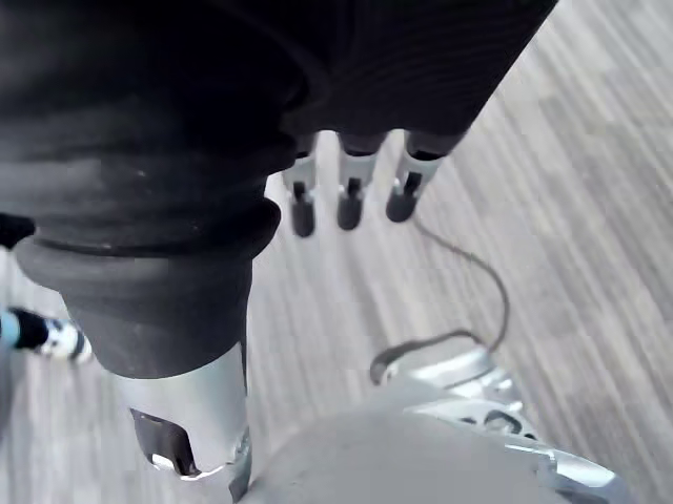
### Which one is closer up, the spot at 314,390 or the spot at 86,426? Answer in a sentence.
That would be the spot at 314,390.

### What's the straight distance from the spot at 48,482 over to the spot at 436,59? Answer in a sentence.
My estimate is 42.0in.

### If you stretched a string from the spot at 314,390 straight to the spot at 333,102, how long would it be? Answer in a sentence.
It comes to 23.3in.

### how far away is the spot at 48,482 from the camera in this shot
Tell me briefly.
Estimated at 27.7in.

### distance camera the spot at 333,102
Tell me briefly.
Somewhere near 2.6in.

### Less than 2in from the camera: is that where the spot at 447,126 is? Return a boolean.
false

### What's nearer the camera in this picture, the spot at 436,59 or the spot at 65,352? Answer in a sentence.
The spot at 436,59 is closer to the camera.

